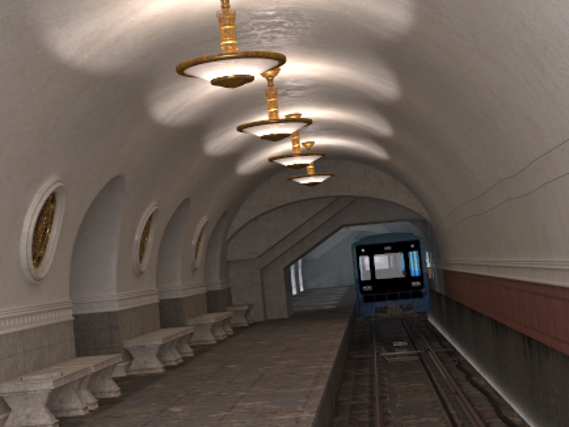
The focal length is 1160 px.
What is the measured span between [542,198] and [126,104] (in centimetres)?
493

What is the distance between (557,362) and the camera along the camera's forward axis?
508 inches

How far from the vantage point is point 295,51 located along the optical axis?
14.2 meters

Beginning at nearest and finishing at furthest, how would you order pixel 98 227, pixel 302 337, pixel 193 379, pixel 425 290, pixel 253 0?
1. pixel 253 0
2. pixel 193 379
3. pixel 98 227
4. pixel 302 337
5. pixel 425 290

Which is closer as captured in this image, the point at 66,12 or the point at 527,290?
the point at 66,12

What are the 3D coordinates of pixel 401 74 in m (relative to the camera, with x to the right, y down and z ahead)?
(1.37, -1.64, 13.71)

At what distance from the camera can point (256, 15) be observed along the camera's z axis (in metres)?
12.0

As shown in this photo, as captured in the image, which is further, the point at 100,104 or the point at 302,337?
the point at 302,337

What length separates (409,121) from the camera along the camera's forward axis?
17.3m

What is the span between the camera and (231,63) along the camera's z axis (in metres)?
10.1

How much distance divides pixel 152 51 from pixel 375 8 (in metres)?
2.67

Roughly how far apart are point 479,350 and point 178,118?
366 inches

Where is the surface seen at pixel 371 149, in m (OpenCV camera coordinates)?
(1.85, -1.36, 24.99)

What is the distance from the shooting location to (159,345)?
17272mm

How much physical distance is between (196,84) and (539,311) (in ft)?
16.8

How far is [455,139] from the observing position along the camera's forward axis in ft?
50.5

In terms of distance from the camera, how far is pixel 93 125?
13.1m

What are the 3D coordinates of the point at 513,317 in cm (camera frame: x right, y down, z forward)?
(303, 139, 1574)

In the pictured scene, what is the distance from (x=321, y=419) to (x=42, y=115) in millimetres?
4182

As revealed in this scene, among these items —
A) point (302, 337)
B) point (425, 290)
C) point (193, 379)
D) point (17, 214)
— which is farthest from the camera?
point (425, 290)

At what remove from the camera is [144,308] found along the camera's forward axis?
1926 cm

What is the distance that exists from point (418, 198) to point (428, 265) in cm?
883
